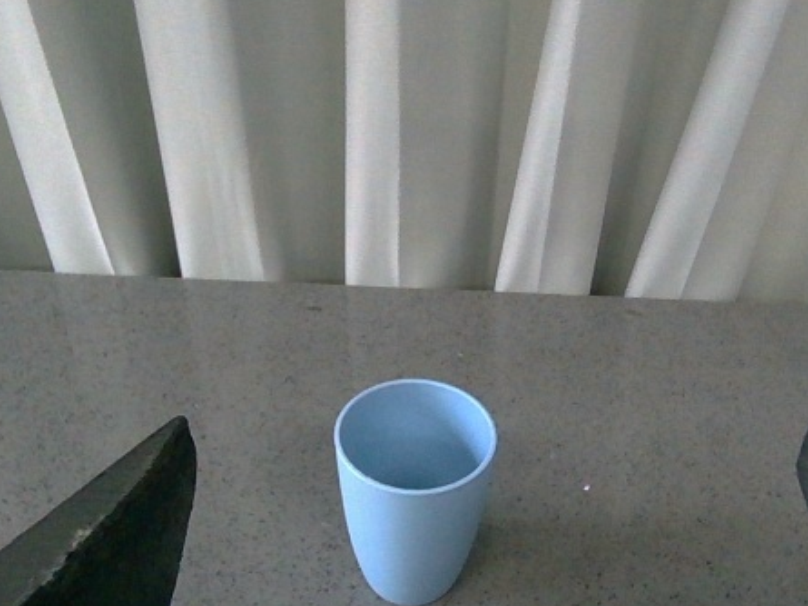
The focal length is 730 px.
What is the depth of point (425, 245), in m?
0.640
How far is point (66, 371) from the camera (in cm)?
55.3
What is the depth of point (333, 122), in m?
0.608
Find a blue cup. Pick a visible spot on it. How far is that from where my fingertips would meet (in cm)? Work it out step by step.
Where the fingertips would meet: pixel (485, 444), depth ~ 10.2 cm
Blue cup: pixel (413, 436), depth ~ 39.7 cm
Ahead = object depth - fingertip depth = 39.7 - 10.2 = 29.5 cm
Right of the fingertips ~ -1.4 cm
Down from the fingertips ~ 5.8 cm
Total distance = sqrt(ahead**2 + right**2 + down**2) = sqrt(29.5**2 + (-1.4)**2 + 5.8**2) = 30.1 cm
